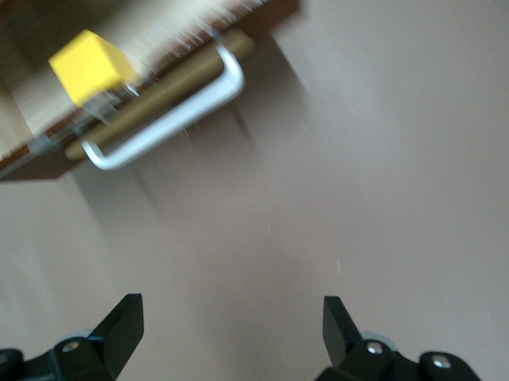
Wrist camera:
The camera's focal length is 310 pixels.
From the hand's current position, the handle located at (167, 119) is to the left.
For a straight-on approach to the block located at (92, 66), shift the end effector 13.5 centimetres left and 15.9 centimetres up.
Projected onto the approach axis, the distance from the fingertips to the block located at (92, 66) comes to 13.1 centimetres.
The vertical component of the handle located at (167, 119)'s offset from the gripper axis, in the wrist image, is 11.5 centimetres up.
Looking down the gripper's axis, the fingertips are behind the handle located at (167, 119) by 16.2 centimetres.
